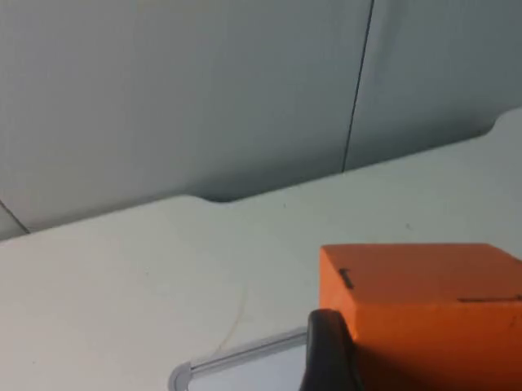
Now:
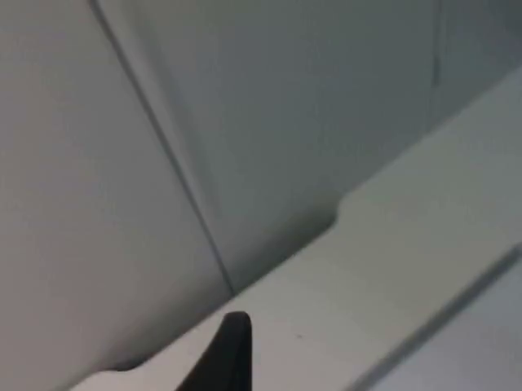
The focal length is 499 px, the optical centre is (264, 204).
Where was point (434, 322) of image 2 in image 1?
out of view
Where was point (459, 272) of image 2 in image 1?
out of view
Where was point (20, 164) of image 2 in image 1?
out of view
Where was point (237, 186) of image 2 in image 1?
[410, 54]
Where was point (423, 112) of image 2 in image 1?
out of view
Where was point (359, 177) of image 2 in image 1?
out of view
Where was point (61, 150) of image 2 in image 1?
out of view
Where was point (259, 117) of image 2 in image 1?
out of view
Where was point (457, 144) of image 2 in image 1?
out of view
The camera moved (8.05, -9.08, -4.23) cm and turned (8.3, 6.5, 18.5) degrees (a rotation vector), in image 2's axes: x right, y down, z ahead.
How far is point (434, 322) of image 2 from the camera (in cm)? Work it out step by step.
Same point in image 1: out of view, so can't triangulate
Depth ≈ 60.6 cm
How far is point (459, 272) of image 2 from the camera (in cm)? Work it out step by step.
Same point in image 1: out of view, so can't triangulate
Depth ≈ 64.7 cm
